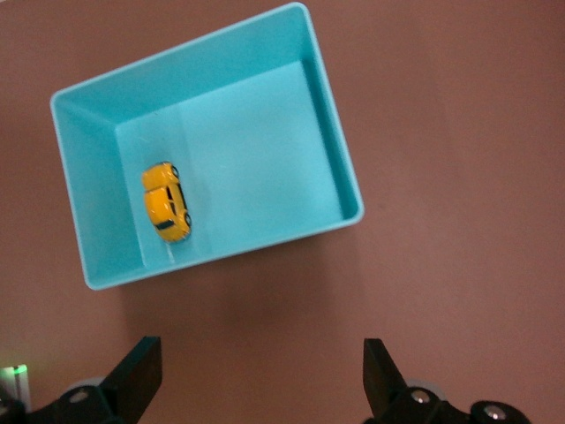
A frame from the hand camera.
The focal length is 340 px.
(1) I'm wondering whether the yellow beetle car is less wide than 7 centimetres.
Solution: yes
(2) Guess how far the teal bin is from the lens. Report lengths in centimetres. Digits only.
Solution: 45.9
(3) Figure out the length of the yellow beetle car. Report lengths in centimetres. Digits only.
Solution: 10.2
